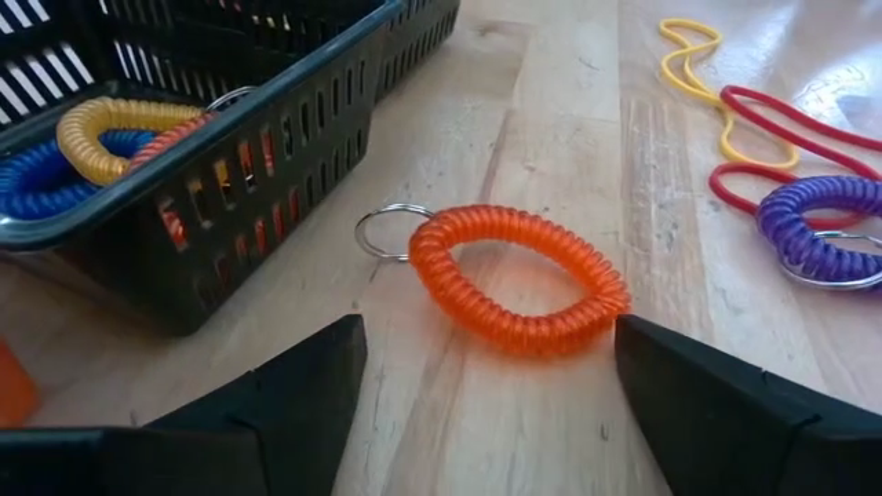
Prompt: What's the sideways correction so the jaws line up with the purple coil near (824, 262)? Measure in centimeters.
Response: I'd say 9.5cm right.

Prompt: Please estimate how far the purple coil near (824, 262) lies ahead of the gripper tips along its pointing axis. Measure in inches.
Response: About 0.7in.

